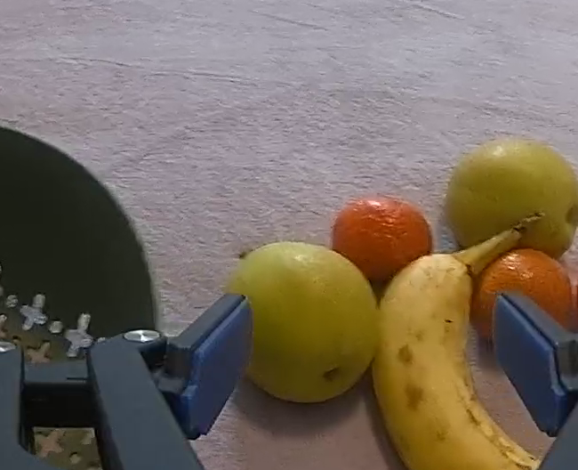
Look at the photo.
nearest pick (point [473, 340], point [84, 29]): point [473, 340]
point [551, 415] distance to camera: 100 mm
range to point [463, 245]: 317 mm
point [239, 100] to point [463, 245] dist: 163 mm
